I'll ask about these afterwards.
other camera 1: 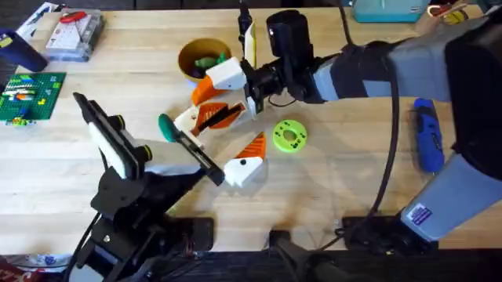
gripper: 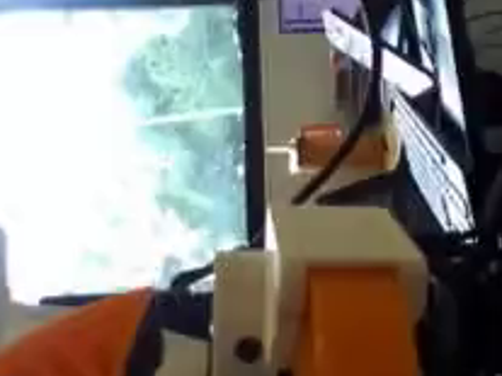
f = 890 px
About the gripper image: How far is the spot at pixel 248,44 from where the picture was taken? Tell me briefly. 265 cm or so.
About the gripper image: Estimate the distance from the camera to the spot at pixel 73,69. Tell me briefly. Looks like 269 cm.
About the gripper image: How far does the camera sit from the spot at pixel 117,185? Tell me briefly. About 260 cm from the camera.
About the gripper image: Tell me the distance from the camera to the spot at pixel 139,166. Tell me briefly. About 261 cm.
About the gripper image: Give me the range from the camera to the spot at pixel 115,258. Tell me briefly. The camera is 255 cm from the spot at pixel 115,258.
